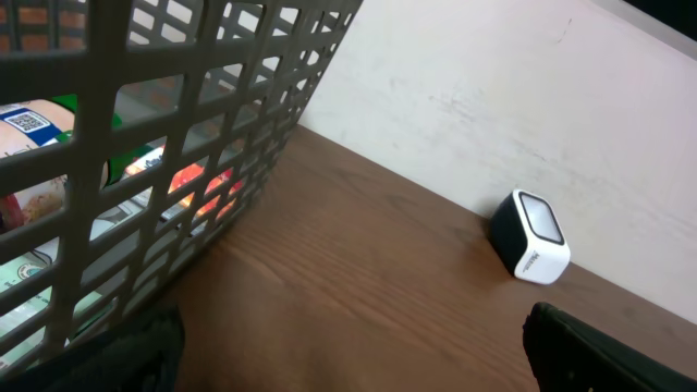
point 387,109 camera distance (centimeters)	58.4
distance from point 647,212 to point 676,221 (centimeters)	5.2
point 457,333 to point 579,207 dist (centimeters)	40.1
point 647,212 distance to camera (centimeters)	59.9
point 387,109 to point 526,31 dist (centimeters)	22.8
